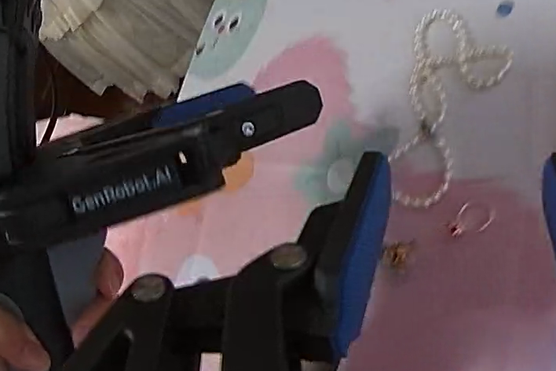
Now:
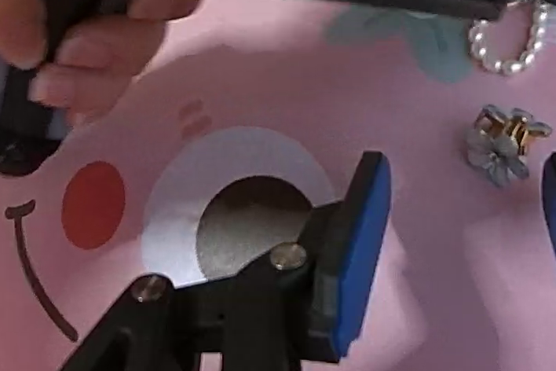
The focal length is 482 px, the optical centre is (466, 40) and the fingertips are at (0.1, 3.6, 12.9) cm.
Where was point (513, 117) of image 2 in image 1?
[391, 246]
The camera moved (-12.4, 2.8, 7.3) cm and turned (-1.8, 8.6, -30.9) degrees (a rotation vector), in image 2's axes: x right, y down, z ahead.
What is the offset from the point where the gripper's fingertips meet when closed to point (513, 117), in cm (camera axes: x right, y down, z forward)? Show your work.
Same point in image 1: (391, 246)
Lens distortion: too large to triangulate
Estimated depth ≈ 13.6 cm
Right of the camera = (x - centre x) · depth / focal length = (513 - 466) · 13.6 / 482 = 1.3 cm
Down from the camera = (y - centre y) · depth / focal length = (117 - 40) · 13.6 / 482 = 2.2 cm
From the fingertips = (right, down, depth) - fingertips = (1.3, 2.2, 13.6) - (0.1, 3.6, 12.9) = (1.2, -1.4, 0.7) cm
Between the fingers? maybe
